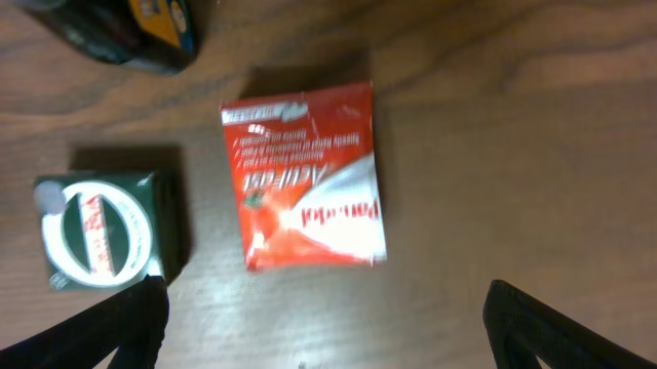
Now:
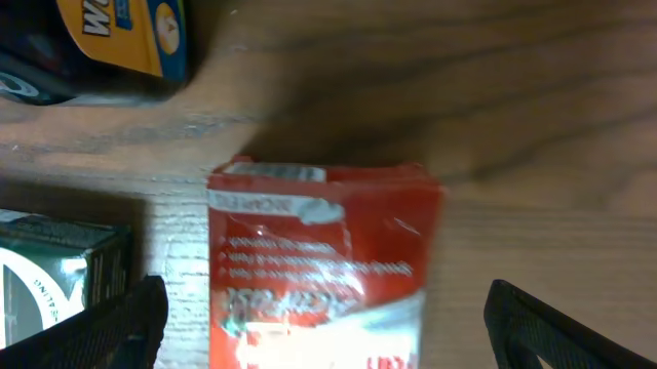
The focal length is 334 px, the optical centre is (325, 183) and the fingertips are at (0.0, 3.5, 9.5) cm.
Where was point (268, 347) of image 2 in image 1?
[276, 213]
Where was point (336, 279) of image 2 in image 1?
[312, 155]
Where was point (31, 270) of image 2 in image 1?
[116, 194]
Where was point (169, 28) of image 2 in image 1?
[179, 16]
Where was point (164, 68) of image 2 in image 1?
[181, 42]
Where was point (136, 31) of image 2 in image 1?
[162, 15]
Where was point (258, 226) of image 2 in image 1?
[255, 128]
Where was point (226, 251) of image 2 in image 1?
[239, 150]
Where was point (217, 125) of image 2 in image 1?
[220, 83]
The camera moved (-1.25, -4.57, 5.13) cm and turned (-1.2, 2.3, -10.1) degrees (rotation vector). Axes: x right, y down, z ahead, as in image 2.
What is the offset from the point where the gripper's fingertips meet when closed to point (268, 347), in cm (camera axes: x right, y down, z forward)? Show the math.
Match in image 1: (276, 213)
Lens distortion: small
Corrected for the turn = (276, 213) rotated by (1.2, -2.3, 10.1) degrees = (258, 196)
Disparity in y = 196 - 347 = -151 px
Pixels from centre = 196 - 183 = 13 px
Depth = (focal length × move down - pixels from centre × move ahead) / disparity = (334 × (-4.57) - 13 × 5.13) / (-151) = (-1526.38 - 66.69) / (-151) = -1593.07 / (-151) = 10.6 cm
Right of the camera = (x - centre x) × depth / focal length = (268 - 325) × 10.6 / 334 = -1.8 cm
Down from the camera = (y - centre y) × depth / focal length = (347 - 183) × 10.6 / 334 = 5.2 cm
From the fingertips = (right, down, depth) - fingertips = (-1.8, 5.2, 10.6) - (0.0, 3.5, 9.5) = (-1.8, 1.7, 1.1) cm
Between the fingers? no
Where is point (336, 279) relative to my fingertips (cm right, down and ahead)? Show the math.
Match in image 1: (312, 155)
Lens distortion: small
Corrected for the turn = (312, 155) rotated by (1.2, -2.3, 10.1) degrees = (304, 145)
Disparity in y = 145 - 279 = -134 px
Pixels from centre = 145 - 183 = -38 px
Depth = (focal length × move down - pixels from centre × move ahead) / disparity = (334 × (-4.57) - (-38) × 5.13) / (-134) = (-1526.38 - (-194.94)) / (-134) = -1331.44 / (-134) = 9.9 cm
Right of the camera = (x - centre x) × depth / focal length = (336 - 325) × 9.9 / 334 = 0.3 cm
Down from the camera = (y - centre y) × depth / focal length = (279 - 183) × 9.9 / 334 = 2.8 cm
From the fingertips = (right, down, depth) - fingertips = (0.3, 2.8, 9.9) - (0.0, 3.5, 9.5) = (0.3, -0.7, 0.4) cm
Between the fingers? maybe
